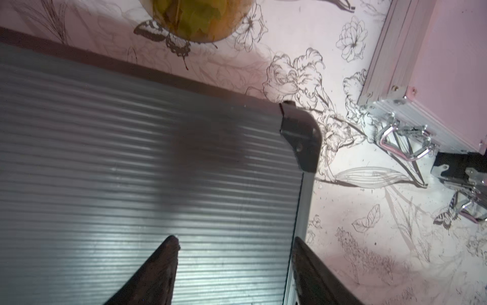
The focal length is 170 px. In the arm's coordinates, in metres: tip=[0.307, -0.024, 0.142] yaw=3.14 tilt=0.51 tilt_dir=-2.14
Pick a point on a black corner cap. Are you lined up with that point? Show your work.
Black corner cap: at (300, 129)
Spot straight below the gripper: (222, 218)
Error right in the image ≈ 0.064 m
Error up in the image ≈ 0.064 m
Image right, in the arm's axes = (cos(yaw), sin(yaw)) = (cos(3.14), sin(3.14)) = (-1.000, 0.002)
Image up, in the arm's axes = (-sin(yaw), cos(yaw)) = (-0.002, -1.000)
Move = error right · image right + error up · image up = 0.064 · (-1.000, 0.002) + 0.064 · (-0.002, -1.000) = (-0.064, -0.064) m
Target = tip + move = (0.307, -0.024) + (-0.064, -0.064) = (0.243, -0.088) m
Length of the move = √((-0.064)² + (-0.064)²) = 0.091 m
Lined up (within 0.02 m)? 0.091 ≥ 0.02, so no
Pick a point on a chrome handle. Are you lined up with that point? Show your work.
Chrome handle: at (406, 131)
Spot straight below the gripper: (222, 218)
Error right in the image ≈ 0.334 m
Error up in the image ≈ 0.069 m
Image right, in the arm's axes = (cos(yaw), sin(yaw)) = (cos(3.14), sin(3.14)) = (-1.000, 0.002)
Image up, in the arm's axes = (-sin(yaw), cos(yaw)) = (-0.002, -1.000)
Move = error right · image right + error up · image up = 0.334 · (-1.000, 0.002) + 0.069 · (-0.002, -1.000) = (-0.334, -0.068) m
Target = tip + move = (0.307, -0.024) + (-0.334, -0.068) = (-0.027, -0.092) m
Length of the move = √((-0.334)² + (-0.068)²) = 0.341 m
Lined up (within 0.02 m)? 0.341 ≥ 0.02, so no
